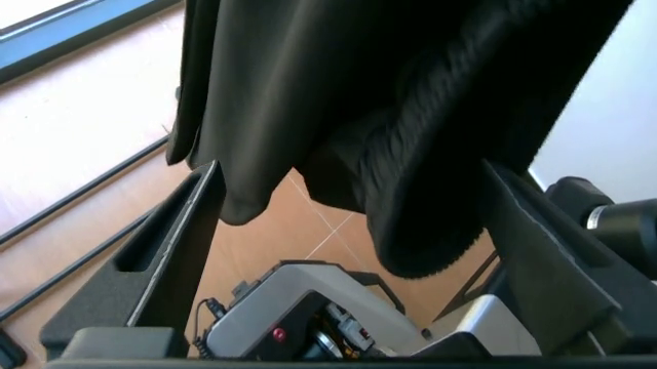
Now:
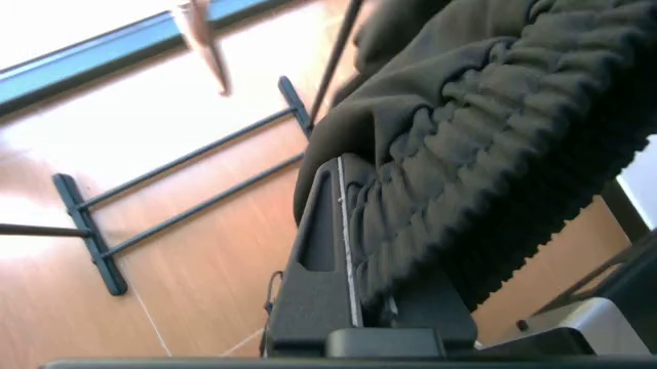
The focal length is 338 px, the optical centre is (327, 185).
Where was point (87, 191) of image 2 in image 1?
out of view
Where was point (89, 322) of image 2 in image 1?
out of view
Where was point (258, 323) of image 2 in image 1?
hidden
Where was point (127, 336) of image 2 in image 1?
out of view
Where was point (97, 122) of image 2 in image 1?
out of view
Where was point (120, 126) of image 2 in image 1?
out of view
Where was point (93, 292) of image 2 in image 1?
out of view
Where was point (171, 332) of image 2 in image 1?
out of view
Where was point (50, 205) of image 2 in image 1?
out of view
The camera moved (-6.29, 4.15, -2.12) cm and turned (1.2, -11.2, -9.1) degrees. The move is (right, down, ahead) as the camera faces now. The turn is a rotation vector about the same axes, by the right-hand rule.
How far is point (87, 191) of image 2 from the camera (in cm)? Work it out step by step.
In image 1: out of view, so can't triangulate
Depth: about 124.6 cm
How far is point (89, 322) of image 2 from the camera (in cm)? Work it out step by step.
In image 1: out of view, so can't triangulate
Depth: about 117.8 cm
